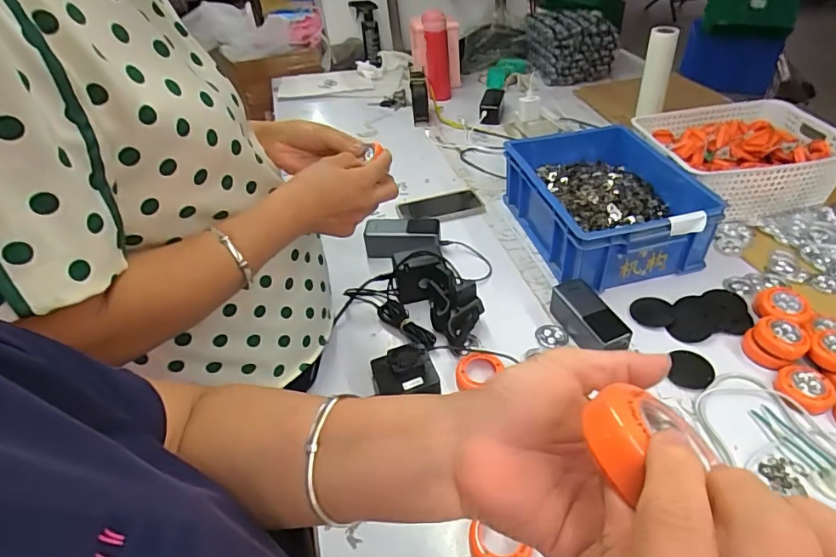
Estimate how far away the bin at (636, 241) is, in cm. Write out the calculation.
Endpoints: (504, 202), (724, 202)
Actual size ~ 40.1 cm
Size in the image = 724 - 504 = 220 px
Focal length ~ 480 px
Distance from the camera = focal length * actual size / size in the image = 480 * 40.1 / 220 = 87.5 cm
